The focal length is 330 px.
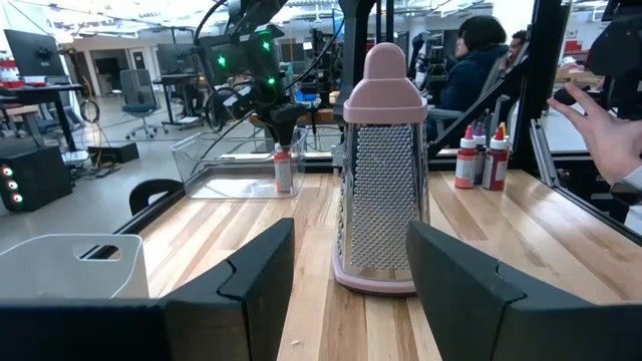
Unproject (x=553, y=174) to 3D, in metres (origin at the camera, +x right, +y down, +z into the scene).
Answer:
(0.459, -0.017, 0.644)

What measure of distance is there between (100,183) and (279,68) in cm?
323.8

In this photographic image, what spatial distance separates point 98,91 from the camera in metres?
4.116

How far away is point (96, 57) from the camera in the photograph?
4.033 meters

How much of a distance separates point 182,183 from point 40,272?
323 mm

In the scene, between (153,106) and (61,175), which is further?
(153,106)

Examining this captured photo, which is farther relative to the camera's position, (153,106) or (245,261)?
(153,106)

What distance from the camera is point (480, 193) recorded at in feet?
2.010

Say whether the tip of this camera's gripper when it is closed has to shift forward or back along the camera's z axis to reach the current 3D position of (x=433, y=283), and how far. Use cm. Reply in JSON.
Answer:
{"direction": "back", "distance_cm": 2.4}

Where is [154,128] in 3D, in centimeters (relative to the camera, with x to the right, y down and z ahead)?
(-219.3, -71.2, 419.5)

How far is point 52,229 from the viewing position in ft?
7.251

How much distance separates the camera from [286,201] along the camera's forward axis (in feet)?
2.063

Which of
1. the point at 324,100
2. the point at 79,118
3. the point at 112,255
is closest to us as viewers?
the point at 112,255

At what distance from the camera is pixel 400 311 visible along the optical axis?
0.335m

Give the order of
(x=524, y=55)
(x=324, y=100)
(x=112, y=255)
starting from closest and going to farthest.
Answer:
(x=112, y=255) < (x=524, y=55) < (x=324, y=100)

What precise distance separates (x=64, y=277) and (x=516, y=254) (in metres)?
0.548

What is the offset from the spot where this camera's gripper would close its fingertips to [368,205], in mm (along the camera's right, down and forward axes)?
(36, 3, 224)

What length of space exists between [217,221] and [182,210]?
10.1 cm

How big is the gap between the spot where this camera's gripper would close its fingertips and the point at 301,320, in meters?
0.253

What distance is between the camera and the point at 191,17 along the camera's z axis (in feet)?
13.410

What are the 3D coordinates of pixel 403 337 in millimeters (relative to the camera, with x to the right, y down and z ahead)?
(75, 144, 302)

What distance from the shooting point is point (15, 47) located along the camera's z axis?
2795mm

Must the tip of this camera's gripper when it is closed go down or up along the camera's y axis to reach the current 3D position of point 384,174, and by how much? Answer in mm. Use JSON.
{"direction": "up", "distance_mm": 28}

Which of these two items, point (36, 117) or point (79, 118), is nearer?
point (36, 117)

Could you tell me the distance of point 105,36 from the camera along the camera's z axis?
3.968 m

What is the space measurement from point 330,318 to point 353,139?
0.600 feet

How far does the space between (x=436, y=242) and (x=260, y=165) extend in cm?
59.5
